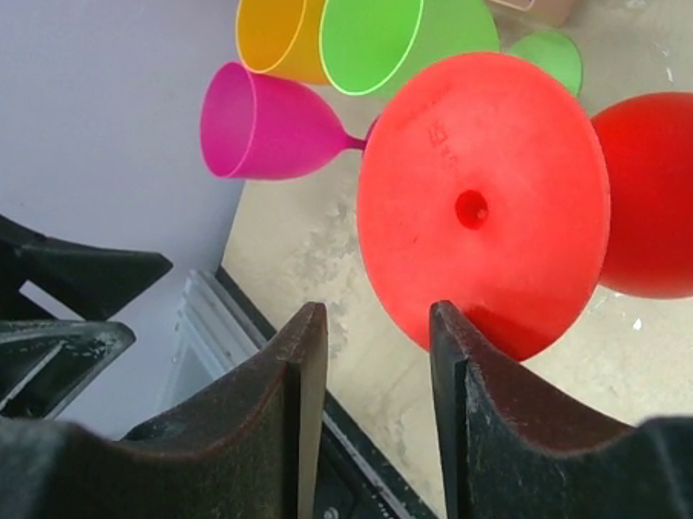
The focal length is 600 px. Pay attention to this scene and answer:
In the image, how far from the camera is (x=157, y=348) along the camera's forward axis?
33.28 inches

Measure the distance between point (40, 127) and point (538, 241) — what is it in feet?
2.022

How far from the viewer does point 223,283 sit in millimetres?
782

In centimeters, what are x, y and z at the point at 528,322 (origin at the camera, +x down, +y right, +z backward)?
(1.4, 4.0, -13.0)

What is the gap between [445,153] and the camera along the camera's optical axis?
0.475 feet

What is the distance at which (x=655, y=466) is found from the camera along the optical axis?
33 mm

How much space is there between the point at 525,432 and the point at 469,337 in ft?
0.144

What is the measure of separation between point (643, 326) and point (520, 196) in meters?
0.285

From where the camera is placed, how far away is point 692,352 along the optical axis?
0.344m

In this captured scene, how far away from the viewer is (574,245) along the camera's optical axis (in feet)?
0.396

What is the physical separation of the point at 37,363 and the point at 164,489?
0.304m

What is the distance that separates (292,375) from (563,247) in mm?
63

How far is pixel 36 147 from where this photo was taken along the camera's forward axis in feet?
2.049

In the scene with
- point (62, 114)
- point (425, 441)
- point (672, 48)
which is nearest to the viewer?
point (672, 48)

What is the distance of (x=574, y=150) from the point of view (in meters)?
0.120

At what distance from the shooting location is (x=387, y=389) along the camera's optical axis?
54.2 centimetres

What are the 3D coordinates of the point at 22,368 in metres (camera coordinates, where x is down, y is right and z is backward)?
(0.055, -0.164, -0.314)

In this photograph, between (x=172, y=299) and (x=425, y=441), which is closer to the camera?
(x=425, y=441)

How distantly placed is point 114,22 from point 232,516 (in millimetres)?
647

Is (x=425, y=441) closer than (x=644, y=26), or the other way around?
(x=644, y=26)

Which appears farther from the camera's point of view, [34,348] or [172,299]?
[172,299]

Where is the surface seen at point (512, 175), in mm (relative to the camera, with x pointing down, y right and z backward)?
(-19, 37, -131)

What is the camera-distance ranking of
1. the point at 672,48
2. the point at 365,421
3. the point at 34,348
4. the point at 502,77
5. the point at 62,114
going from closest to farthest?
the point at 502,77, the point at 34,348, the point at 672,48, the point at 365,421, the point at 62,114
